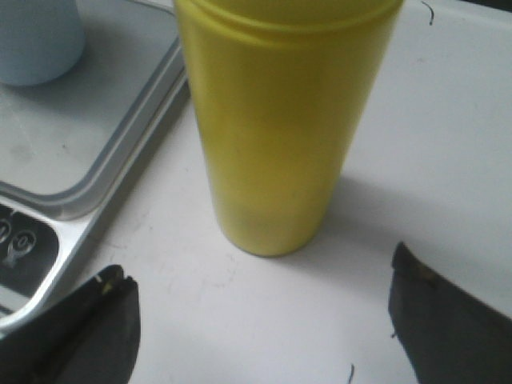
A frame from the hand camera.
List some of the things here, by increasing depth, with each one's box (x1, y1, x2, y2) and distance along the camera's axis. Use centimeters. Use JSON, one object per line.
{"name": "yellow plastic cup", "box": [174, 0, 402, 256], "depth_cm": 10.4}
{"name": "light blue cup", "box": [0, 0, 85, 86], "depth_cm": 19.4}

